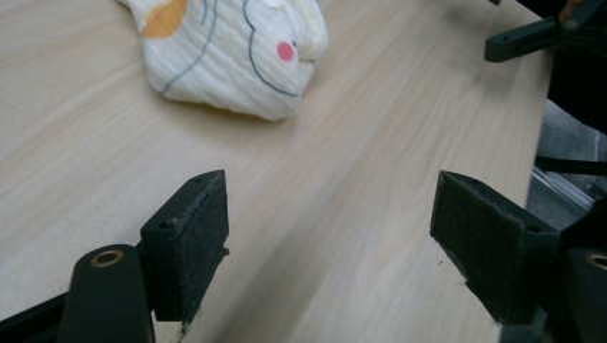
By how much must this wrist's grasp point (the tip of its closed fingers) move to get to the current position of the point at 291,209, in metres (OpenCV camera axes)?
(-0.016, 0.011, 0.037)

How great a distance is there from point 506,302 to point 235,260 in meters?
0.10

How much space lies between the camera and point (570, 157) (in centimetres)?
141.9

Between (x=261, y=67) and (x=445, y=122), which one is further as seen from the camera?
(x=445, y=122)

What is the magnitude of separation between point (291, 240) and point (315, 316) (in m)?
0.03

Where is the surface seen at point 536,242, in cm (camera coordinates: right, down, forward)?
(4.9, 1.5, 6.5)

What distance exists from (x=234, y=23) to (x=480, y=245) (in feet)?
0.42

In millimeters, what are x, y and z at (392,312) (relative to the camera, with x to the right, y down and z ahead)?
(41, 65, 143)

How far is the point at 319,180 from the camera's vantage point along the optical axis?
162 millimetres

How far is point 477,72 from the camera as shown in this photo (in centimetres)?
25.7

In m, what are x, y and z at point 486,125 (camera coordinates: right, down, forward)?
(0.135, -0.035, 0.228)

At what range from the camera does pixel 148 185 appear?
0.446 ft

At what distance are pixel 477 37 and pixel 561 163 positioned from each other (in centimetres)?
133.5

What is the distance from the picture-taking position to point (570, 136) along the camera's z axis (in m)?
1.50

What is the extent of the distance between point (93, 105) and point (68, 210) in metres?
0.05

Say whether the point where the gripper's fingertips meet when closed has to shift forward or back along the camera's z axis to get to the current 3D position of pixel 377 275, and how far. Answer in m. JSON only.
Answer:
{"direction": "forward", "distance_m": 0.035}

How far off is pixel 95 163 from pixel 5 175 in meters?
0.03

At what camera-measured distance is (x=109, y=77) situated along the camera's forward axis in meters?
0.15

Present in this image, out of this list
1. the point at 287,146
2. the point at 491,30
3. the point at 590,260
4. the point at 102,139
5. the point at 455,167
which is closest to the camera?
the point at 590,260

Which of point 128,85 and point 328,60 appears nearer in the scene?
point 128,85

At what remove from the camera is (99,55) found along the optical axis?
0.16m

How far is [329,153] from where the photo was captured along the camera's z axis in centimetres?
17.3

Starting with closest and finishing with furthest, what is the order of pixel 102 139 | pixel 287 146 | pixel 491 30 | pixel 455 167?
pixel 102 139 < pixel 287 146 < pixel 455 167 < pixel 491 30

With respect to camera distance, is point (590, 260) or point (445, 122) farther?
point (445, 122)

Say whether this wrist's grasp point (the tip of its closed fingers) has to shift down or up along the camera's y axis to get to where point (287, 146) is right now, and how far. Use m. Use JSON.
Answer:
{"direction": "up", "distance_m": 0.021}

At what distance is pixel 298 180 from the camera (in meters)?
0.16

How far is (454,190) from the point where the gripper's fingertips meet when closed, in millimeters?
42
